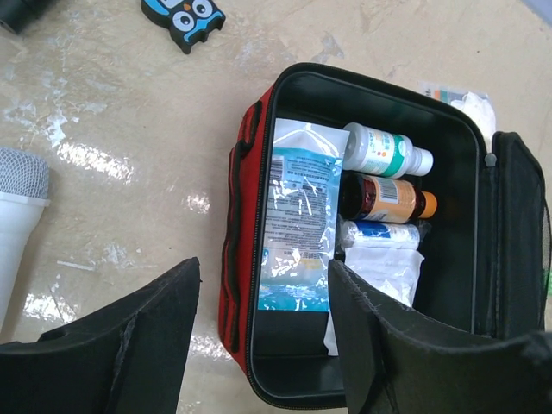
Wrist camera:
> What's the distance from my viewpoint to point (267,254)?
299 millimetres.
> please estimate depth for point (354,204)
That's 321 millimetres.
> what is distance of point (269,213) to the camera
298 millimetres or so.
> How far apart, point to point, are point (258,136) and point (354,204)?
124 millimetres or so.
